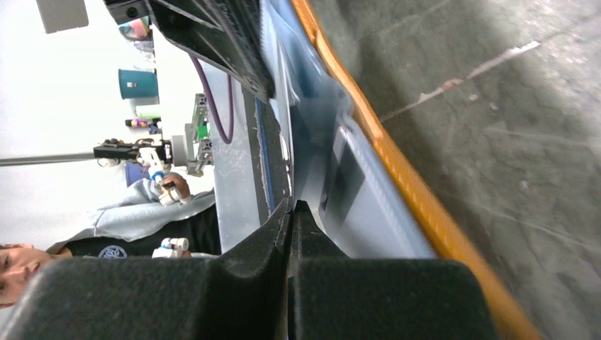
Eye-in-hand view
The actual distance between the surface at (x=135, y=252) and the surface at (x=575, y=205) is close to 110.7 centimetres.
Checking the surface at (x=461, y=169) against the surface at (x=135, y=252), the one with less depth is the surface at (x=461, y=169).
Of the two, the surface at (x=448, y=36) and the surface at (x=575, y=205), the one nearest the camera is the surface at (x=575, y=205).
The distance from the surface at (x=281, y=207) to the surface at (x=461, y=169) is 7.4 centimetres.
